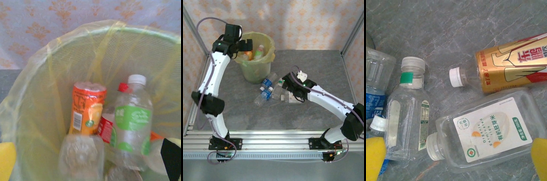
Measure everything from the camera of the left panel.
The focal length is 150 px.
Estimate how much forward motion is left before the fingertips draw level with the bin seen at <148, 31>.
15.8 centimeters.
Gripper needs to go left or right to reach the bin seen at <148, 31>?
Right.
